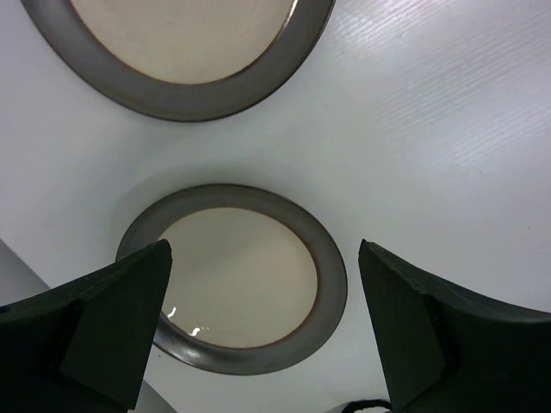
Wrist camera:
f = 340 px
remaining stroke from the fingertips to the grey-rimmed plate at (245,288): 3 in
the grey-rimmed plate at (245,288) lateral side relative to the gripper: left
